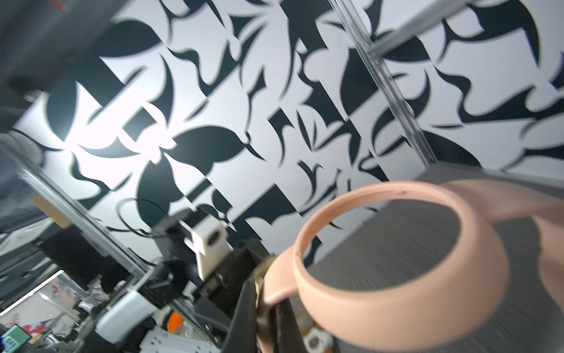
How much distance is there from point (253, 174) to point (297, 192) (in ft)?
0.56

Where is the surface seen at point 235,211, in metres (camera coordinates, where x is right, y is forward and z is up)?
(-0.128, 0.702, -0.110)

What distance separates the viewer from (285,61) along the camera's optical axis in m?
0.62

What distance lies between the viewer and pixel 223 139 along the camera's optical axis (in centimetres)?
64.7

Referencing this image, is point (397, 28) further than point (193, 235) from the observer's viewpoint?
Yes

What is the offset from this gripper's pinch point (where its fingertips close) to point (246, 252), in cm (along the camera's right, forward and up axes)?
(-3.7, 19.0, -5.0)

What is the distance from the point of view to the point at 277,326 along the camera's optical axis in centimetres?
6.9

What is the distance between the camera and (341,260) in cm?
62.2

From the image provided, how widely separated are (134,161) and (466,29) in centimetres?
88.4

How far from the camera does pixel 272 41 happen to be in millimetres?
605

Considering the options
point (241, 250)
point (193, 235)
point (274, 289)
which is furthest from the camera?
point (241, 250)

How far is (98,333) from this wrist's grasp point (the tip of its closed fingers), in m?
0.50

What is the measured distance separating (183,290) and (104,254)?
59.5 centimetres

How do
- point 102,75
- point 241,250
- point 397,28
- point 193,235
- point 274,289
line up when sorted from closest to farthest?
point 274,289, point 193,235, point 241,250, point 397,28, point 102,75

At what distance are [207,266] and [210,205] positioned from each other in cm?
44.8

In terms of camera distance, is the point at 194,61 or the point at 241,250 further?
the point at 194,61

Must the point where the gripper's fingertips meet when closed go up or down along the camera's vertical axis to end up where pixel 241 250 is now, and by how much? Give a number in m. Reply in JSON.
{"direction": "down", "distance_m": 0.046}

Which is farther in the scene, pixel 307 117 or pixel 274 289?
pixel 307 117

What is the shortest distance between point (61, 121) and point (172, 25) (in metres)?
0.42

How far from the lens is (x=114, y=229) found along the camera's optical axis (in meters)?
0.67

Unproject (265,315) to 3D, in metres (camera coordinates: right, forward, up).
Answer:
(-0.002, 0.076, -0.049)

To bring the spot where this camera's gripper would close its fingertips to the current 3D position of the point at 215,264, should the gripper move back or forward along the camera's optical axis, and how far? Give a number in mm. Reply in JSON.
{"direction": "forward", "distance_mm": 175}

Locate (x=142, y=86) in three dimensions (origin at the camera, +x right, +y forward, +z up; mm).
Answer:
(-387, 590, 256)

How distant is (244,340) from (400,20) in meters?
0.66

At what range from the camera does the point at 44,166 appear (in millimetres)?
608

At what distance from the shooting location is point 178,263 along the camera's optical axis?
333 mm

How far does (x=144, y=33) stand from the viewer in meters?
0.56
